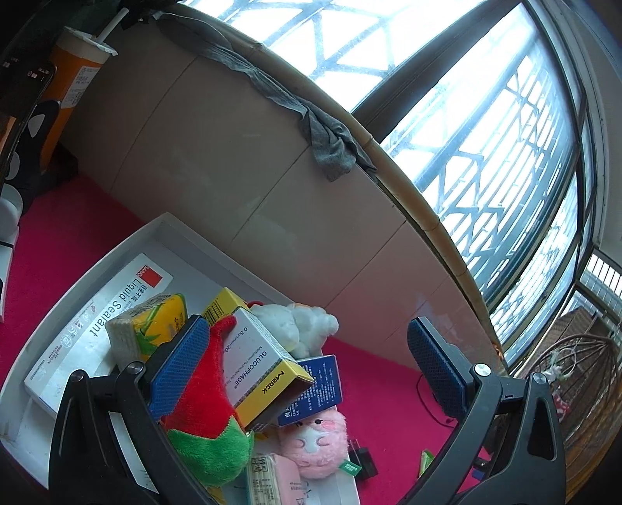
Guess how far the yellow drink carton near (151,326) is from the lens. Roughly is fine.

11 cm

Which object has the greater depth, the red-and-green plush near (202,411) or the white plush near (295,326)?

the white plush

Is the yellow-and-white medicine box near (261,365) set back farther from the camera than the grey cloth near (326,140)?

no

Quick one: depth of the tray near (163,229)? Roughly is fine.

26 cm

What distance is the pink plush near (315,442) from the camera at? Roughly is fine.

15 cm

